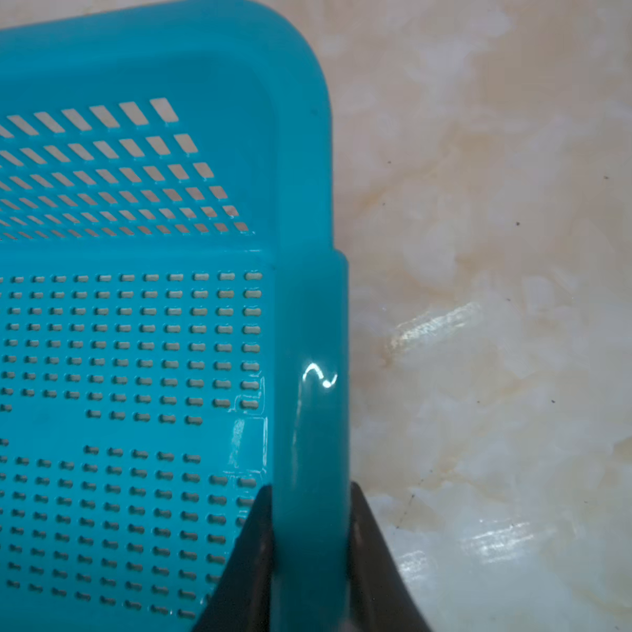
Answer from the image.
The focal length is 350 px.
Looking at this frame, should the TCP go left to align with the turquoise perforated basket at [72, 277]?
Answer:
Yes
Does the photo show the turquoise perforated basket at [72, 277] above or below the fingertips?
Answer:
Above
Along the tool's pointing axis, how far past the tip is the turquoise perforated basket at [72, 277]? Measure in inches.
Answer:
Approx. 4.5 in
